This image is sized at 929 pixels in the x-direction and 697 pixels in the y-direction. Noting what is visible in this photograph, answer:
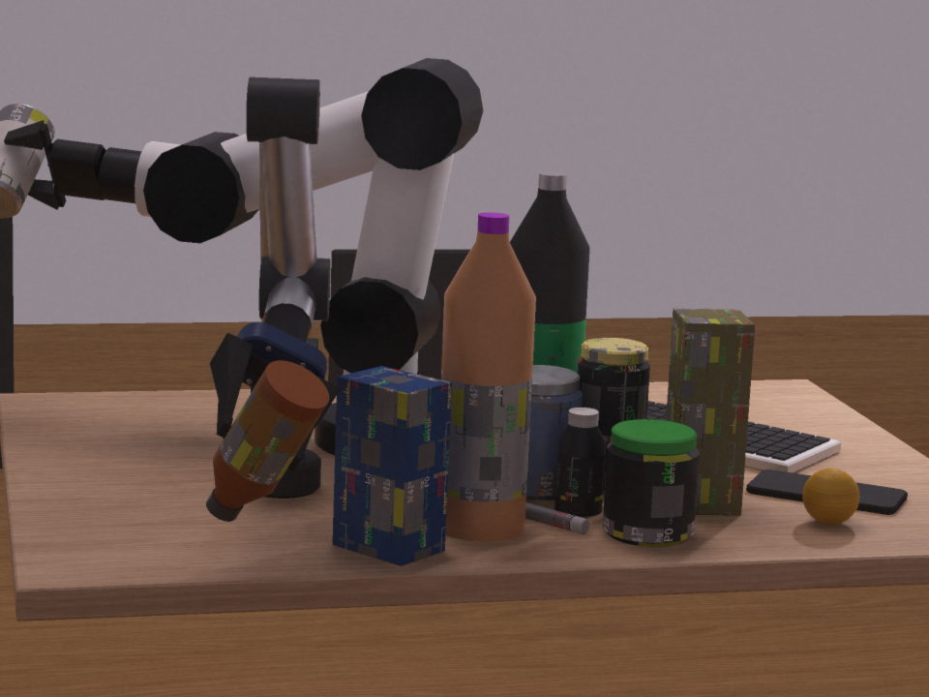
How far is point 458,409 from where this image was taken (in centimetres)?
207.5

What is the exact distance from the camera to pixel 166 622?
4.140 metres

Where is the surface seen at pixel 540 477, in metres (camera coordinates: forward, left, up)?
(2.222, -0.078, -0.132)

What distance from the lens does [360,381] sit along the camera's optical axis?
201.3cm

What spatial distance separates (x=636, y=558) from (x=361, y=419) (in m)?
0.295

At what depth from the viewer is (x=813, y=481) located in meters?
2.179

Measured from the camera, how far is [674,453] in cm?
208.1

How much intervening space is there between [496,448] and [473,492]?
4.8cm

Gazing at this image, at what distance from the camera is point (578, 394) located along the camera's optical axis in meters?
2.233

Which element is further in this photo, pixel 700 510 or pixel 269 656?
pixel 269 656

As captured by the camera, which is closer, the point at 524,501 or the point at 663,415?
the point at 524,501

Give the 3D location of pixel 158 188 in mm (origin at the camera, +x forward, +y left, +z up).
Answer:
(2344, 330, 172)

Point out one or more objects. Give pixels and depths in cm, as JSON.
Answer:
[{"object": "ball", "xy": [830, 496], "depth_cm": 216.4}, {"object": "jar", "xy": [650, 483], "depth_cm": 208.1}]

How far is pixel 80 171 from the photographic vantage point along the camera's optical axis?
7.848 feet

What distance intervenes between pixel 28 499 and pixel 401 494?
0.413 metres

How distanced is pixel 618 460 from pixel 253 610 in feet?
1.261

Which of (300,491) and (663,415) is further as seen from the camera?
(663,415)

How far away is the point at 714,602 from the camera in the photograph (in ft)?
14.361
